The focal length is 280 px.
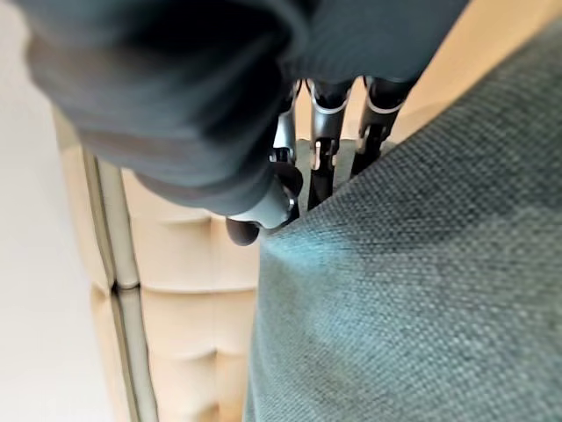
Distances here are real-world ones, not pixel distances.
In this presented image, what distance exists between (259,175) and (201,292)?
759 mm

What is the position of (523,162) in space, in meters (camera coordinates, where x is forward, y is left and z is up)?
(0.062, -0.057, 0.014)

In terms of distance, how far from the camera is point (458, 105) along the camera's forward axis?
74 mm

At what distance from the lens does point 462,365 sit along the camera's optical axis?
0.230ft

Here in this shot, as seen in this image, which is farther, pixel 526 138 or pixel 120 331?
pixel 120 331

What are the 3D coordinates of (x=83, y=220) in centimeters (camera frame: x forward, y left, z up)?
(68.1, 45.6, 1.4)

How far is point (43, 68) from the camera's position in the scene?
40 mm

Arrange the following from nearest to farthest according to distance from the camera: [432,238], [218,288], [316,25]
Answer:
[316,25]
[432,238]
[218,288]

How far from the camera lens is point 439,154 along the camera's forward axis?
77 mm

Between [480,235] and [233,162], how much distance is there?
62mm

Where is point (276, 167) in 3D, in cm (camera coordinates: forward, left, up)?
(12.4, -0.3, 2.6)

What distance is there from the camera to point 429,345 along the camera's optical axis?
0.252ft

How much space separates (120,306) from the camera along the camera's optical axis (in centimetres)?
79.7

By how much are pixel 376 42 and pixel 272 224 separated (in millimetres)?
58

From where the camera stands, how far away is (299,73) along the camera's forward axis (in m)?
0.068

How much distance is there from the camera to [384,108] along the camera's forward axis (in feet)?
0.381

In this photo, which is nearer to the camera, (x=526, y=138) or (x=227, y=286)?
(x=526, y=138)

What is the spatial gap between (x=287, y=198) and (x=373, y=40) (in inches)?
1.99

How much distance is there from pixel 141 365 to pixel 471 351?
977 millimetres

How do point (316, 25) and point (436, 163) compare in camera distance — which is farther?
point (436, 163)

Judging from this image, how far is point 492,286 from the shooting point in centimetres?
6.6

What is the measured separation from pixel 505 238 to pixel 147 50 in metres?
0.081

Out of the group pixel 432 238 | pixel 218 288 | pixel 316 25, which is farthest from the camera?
pixel 218 288
